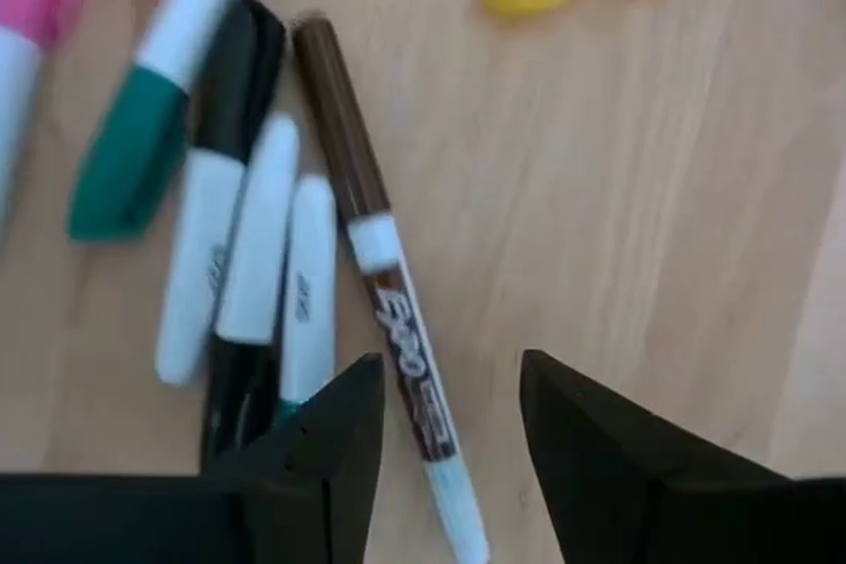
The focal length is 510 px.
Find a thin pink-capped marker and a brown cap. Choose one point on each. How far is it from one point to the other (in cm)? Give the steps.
Thin pink-capped marker: pixel (14, 28), depth ≈ 10.6 cm
Brown cap: pixel (356, 177), depth ≈ 11.5 cm
Difference in the image plane ≈ 7.8 cm
Depth difference = 11.5 - 10.6 = 0.9 cm
Distance = √(difference in the image plane² + depth difference²) = √(7.8² + 0.9²) = 7.9 cm
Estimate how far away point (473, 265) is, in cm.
13.3
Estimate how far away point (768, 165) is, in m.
0.148
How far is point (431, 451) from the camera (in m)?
0.121
